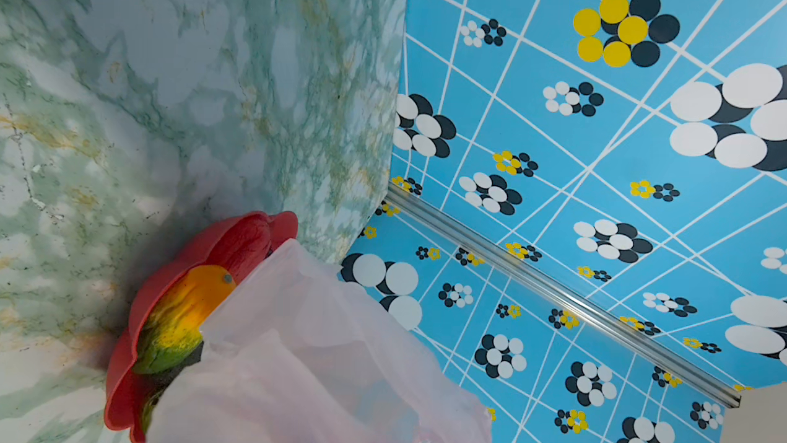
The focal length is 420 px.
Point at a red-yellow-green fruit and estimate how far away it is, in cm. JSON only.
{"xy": [171, 336], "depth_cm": 32.9}
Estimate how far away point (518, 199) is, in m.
0.856
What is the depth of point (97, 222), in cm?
29.7
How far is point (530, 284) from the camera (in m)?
1.045
